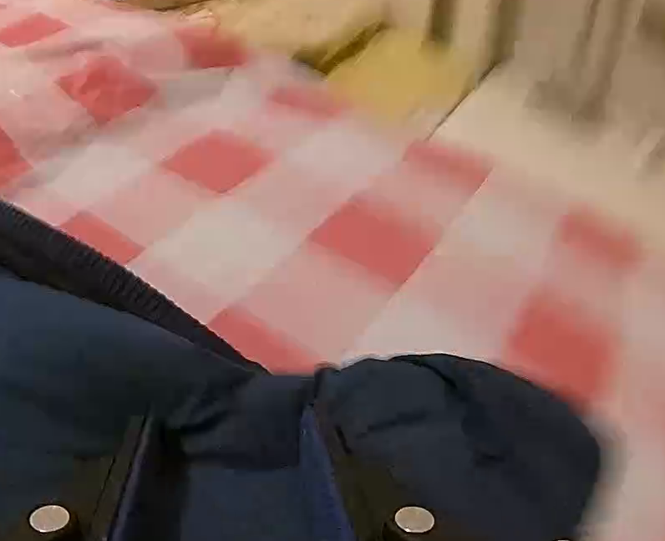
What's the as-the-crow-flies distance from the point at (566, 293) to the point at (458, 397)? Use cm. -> 16.0
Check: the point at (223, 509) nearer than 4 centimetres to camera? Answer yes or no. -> No.
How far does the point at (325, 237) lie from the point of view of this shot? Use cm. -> 28.7
